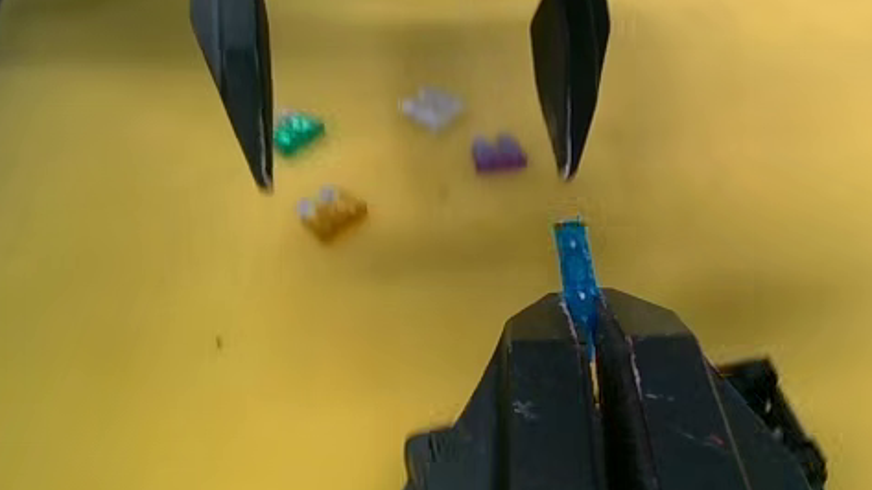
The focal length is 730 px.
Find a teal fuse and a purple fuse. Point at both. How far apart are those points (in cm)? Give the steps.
Teal fuse: pixel (299, 128), depth ≈ 25.2 cm
Purple fuse: pixel (500, 155), depth ≈ 25.6 cm
Gap in the image plane ≈ 7.0 cm
Depth gap = 25.6 - 25.2 = 0.4 cm
Straight-line distance = sqrt(gap in the image plane^2 + depth gap^2) = sqrt(7.0^2 + 0.4^2) = 7.0 cm
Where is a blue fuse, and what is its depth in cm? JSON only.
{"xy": [581, 291], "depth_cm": 9.5}
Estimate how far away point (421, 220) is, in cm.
23.8
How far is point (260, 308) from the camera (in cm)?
20.9
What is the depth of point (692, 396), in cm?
7.0
